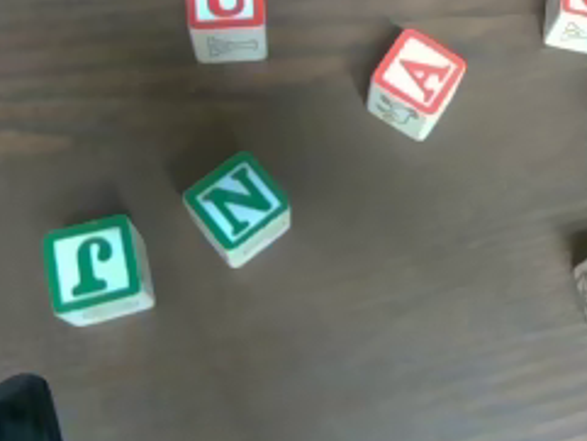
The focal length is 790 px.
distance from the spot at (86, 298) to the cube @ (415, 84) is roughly 14.2 cm
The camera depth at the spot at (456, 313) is 31.5 cm.
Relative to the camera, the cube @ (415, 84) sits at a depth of 30.7 cm.
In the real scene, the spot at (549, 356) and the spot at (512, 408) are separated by 2.5 cm, point to point.
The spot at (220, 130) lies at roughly 33.6 cm from the camera.
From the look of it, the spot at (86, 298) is 28.8 cm from the camera.
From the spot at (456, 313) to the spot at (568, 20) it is 13.4 cm.
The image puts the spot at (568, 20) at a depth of 32.3 cm.
